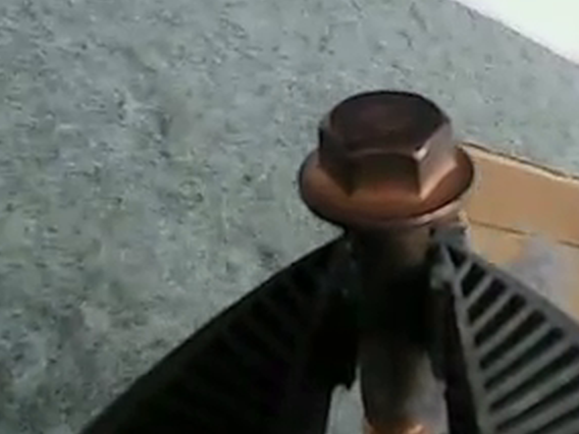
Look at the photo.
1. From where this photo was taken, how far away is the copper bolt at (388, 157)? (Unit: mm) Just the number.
106
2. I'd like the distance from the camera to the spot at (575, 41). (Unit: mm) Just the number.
592
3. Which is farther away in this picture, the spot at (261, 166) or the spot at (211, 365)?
spot at (261, 166)
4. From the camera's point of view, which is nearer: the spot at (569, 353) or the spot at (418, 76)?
spot at (569, 353)
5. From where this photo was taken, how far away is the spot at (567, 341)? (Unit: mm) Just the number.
102
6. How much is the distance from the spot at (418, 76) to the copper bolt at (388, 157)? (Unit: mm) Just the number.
355
